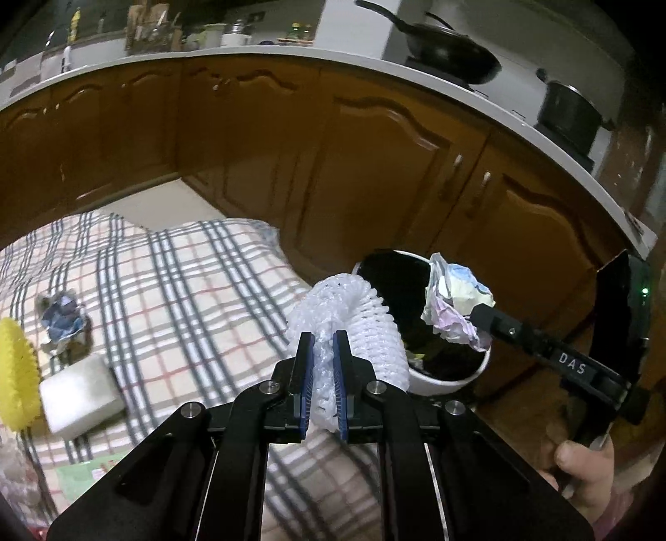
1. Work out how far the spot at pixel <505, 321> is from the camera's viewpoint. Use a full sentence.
Along the camera's viewing axis, the spot at pixel <505, 321> is 15.4 cm out.
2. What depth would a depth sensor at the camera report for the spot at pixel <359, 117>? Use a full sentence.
Measured from the camera, the spot at pixel <359, 117> is 53.8 cm away.
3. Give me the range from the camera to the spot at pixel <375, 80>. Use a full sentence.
The distance between the lens and the spot at pixel <375, 80> is 46.0 cm.
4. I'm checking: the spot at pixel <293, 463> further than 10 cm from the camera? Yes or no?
Yes.
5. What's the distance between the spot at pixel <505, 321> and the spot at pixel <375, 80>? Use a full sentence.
The 3D distance between the spot at pixel <505, 321> and the spot at pixel <375, 80> comes to 57.0 cm.
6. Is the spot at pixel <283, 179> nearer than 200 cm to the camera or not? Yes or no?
Yes.
